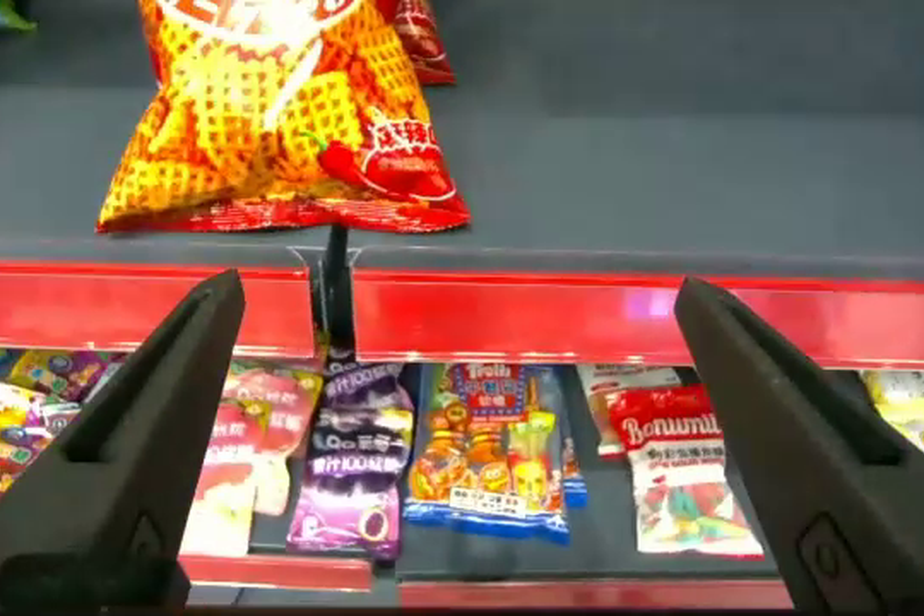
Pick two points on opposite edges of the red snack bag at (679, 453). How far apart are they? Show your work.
Actual size: about 14.2 cm
Endpoints: (665, 388), (700, 551)
Apparent size = sqrt((700 - 665)^2 + (551 - 388)^2) = 167 px
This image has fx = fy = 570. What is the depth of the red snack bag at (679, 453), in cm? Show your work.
Depth = focal length * actual size / apparent size = 570 * 14.2 / 167 = 48.5 cm
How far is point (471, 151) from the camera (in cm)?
24.9
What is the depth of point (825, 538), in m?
0.083
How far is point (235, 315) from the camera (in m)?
0.120
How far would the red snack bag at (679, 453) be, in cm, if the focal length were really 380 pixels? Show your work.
Depth = focal length * actual size / apparent size = 380 * 14.2 / 167 = 32.3 cm
